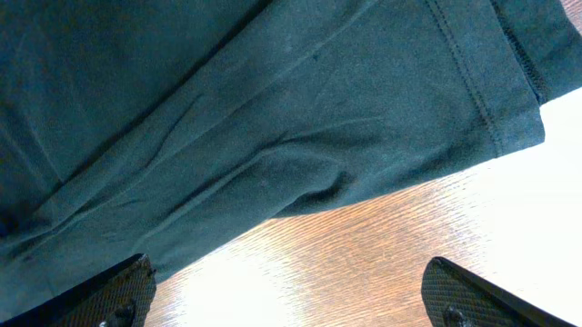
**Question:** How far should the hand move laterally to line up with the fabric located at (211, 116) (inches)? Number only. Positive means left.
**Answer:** 2.2

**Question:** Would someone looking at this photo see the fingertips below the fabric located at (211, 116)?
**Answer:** yes

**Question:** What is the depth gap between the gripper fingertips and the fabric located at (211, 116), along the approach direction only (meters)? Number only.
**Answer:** 0.130

